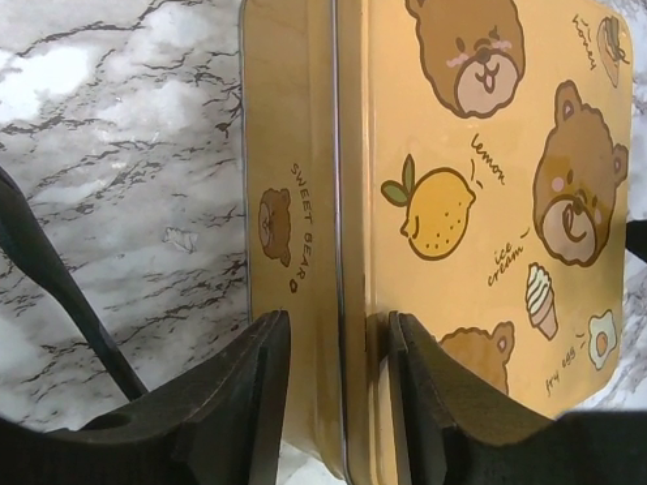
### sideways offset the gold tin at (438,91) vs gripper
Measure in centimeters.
3.0 centimeters right

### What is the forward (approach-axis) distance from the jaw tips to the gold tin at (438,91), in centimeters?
5.6 centimeters

